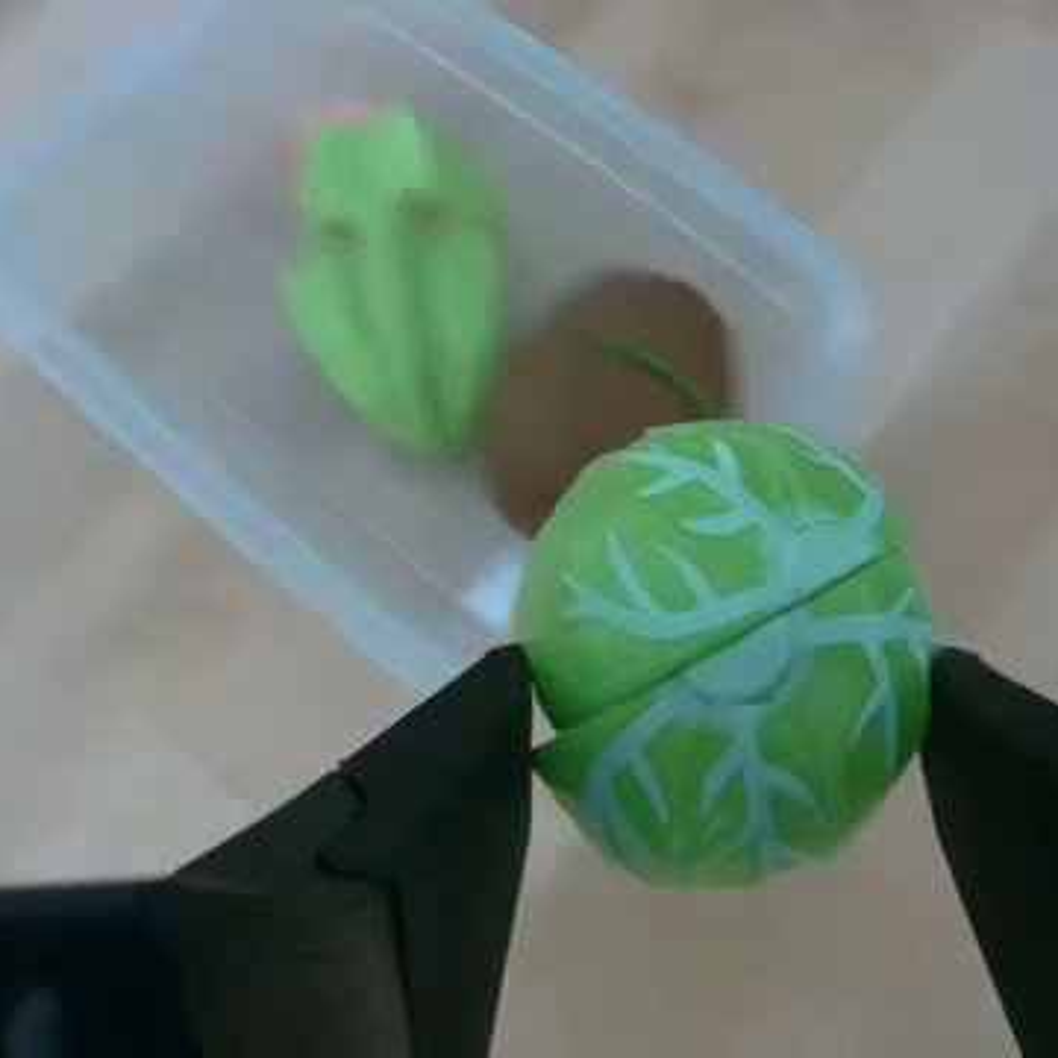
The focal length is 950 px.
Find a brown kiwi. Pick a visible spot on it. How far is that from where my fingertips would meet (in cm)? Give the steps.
Where the fingertips would meet: at (745, 705), depth ≈ 11.0 cm
Brown kiwi: at (621, 368), depth ≈ 19.1 cm
Ahead = object depth - fingertip depth = 19.1 - 11.0 = 8.1 cm
Right of the fingertips ≈ -1.7 cm
Down from the fingertips ≈ -5.3 cm
Total distance = √(ahead² + right² + down²) = √(8.1² + (-1.7)² + (-5.3)²) = 9.8 cm
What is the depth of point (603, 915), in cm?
20.5
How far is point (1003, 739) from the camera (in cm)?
8.4
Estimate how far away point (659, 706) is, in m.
0.092
